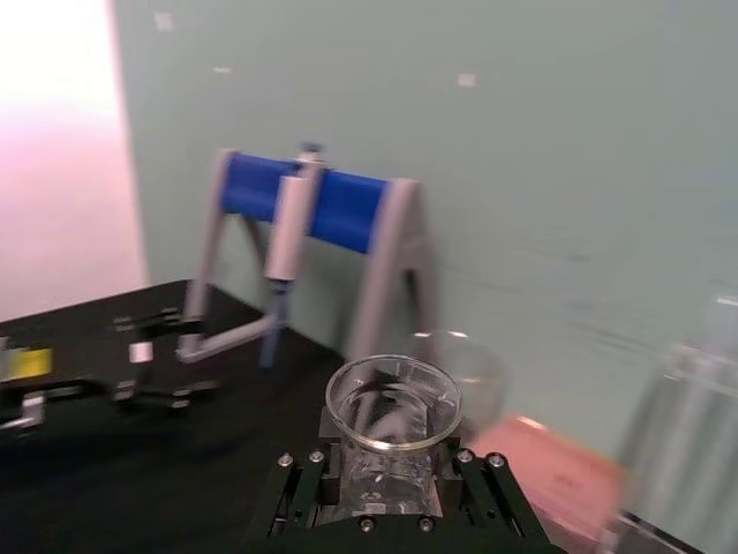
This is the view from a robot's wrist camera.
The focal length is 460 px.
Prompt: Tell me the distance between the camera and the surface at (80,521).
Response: ~0.370 meters

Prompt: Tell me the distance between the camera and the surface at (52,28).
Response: ~0.837 meters

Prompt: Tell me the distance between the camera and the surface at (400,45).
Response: ~0.466 meters

